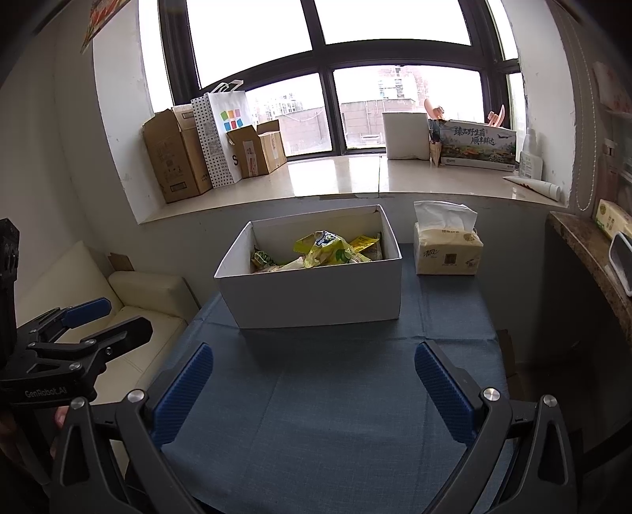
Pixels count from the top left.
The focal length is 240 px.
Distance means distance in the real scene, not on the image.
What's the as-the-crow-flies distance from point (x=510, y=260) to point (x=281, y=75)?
About 1.11m
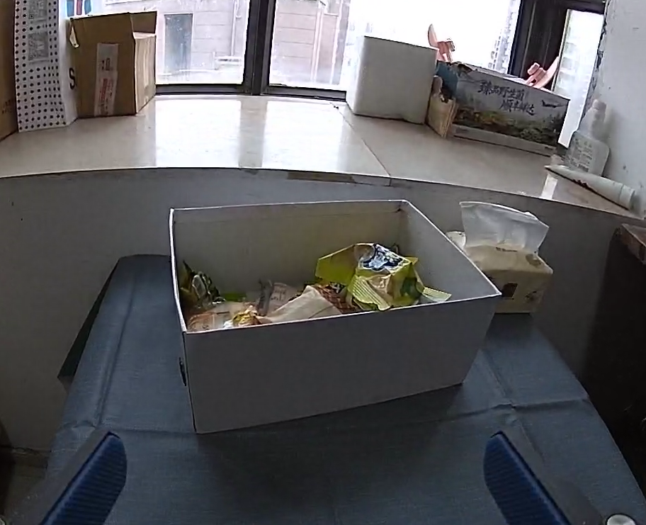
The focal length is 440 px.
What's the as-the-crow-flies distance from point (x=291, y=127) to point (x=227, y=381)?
About 0.54m
